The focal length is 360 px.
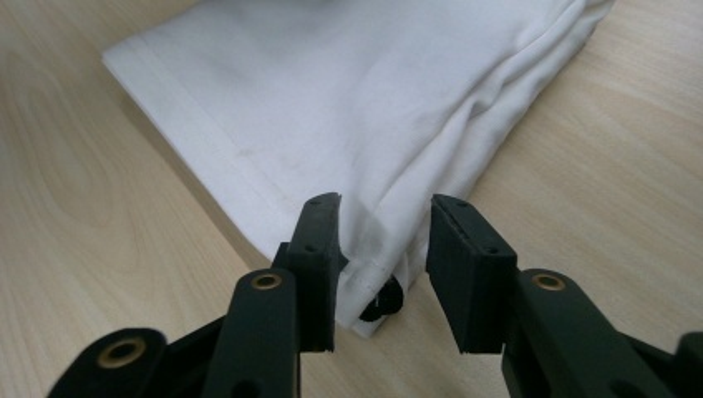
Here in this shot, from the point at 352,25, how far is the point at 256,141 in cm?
7.8

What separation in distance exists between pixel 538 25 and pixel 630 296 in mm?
118

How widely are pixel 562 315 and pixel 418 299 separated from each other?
0.068 meters

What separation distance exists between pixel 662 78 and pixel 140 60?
0.247m

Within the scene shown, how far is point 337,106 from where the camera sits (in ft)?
0.535

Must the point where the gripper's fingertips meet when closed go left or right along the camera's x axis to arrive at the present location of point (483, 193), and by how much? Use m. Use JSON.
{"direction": "right", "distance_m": 0.042}

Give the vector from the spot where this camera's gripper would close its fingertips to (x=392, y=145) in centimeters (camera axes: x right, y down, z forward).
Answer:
(0.6, -2.6, 1.7)

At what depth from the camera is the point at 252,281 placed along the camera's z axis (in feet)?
0.221

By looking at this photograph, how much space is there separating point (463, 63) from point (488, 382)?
0.122 m

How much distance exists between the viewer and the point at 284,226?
127 millimetres

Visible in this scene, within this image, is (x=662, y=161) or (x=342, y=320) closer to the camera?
(x=342, y=320)

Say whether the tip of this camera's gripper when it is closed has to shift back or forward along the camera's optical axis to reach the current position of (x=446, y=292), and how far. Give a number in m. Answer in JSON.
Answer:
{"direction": "back", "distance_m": 0.027}

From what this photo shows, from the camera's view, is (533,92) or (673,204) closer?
(673,204)

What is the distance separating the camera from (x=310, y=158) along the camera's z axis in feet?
0.489

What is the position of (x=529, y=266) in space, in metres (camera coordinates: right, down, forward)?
(0.062, 0.023, 0.125)

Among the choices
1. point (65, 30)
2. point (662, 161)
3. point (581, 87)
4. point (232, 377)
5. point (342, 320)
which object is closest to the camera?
point (232, 377)

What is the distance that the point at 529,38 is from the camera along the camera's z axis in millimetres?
158

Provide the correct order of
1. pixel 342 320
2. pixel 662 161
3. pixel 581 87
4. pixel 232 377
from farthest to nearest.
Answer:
pixel 581 87 → pixel 662 161 → pixel 342 320 → pixel 232 377

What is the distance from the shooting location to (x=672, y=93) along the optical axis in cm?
14.8

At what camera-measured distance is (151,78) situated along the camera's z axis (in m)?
0.182

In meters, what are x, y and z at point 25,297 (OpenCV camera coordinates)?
(-0.135, 0.041, 0.148)

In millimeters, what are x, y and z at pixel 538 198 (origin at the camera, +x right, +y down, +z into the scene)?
(71, 0, 136)

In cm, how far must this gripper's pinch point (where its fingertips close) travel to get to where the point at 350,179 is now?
2.4

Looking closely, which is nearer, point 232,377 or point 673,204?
point 232,377

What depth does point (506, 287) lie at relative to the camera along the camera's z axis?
0.233ft

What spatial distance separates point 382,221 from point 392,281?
18mm

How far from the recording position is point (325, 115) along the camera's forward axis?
163 millimetres
